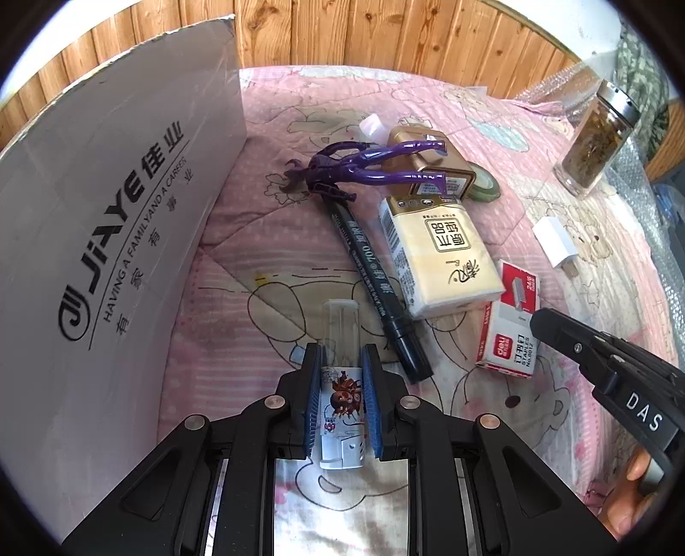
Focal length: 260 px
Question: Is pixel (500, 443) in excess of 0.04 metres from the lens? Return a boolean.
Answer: True

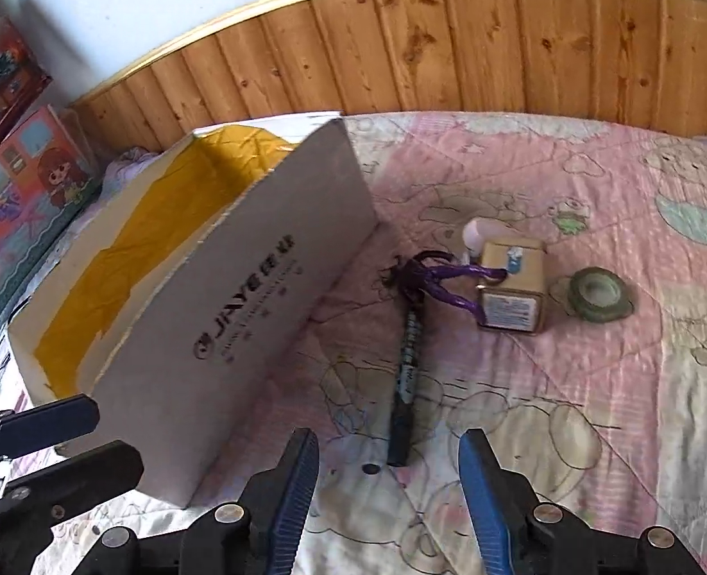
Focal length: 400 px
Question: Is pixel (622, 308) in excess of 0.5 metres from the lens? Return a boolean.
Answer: False

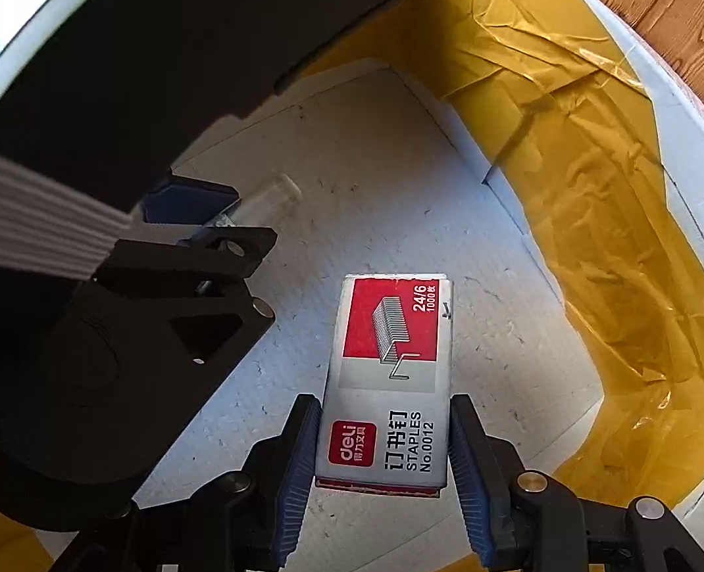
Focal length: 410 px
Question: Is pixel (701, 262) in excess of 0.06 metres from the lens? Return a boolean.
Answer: True

